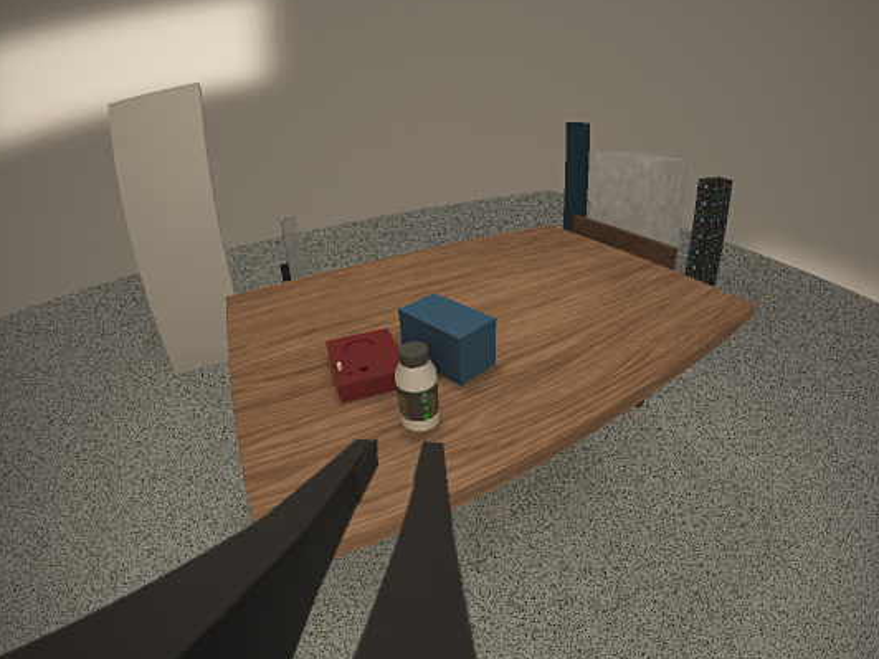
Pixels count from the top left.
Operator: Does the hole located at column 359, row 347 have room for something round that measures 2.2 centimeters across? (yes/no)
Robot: Yes.
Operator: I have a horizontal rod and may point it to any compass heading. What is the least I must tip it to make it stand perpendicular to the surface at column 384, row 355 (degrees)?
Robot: 89°.
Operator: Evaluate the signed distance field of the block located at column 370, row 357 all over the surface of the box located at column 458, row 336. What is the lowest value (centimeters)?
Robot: 1.1 centimeters.
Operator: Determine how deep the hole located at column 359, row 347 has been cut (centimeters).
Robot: 0.4 centimeters.
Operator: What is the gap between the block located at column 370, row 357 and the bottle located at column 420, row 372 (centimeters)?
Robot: 3.9 centimeters.
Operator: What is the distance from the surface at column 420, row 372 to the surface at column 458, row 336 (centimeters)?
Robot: 8.6 centimeters.
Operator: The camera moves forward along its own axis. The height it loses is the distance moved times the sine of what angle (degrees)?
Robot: 30°.
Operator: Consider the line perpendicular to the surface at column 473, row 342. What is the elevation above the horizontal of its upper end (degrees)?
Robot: 1°.
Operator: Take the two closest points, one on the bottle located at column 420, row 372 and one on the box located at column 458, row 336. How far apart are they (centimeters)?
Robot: 5.1 centimeters.
